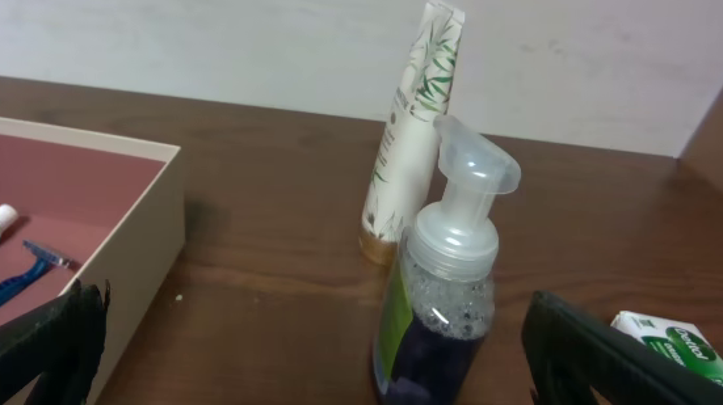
Would pushing the white leaf-printed tube toward the gripper mean moving it rightward in the camera's view?
Answer: No.
If I want to set a napkin beside the white leaf-printed tube on the side away from the green packet located at <673, 337>, which side of the white leaf-printed tube is that in the image, right or left?
Answer: Left.
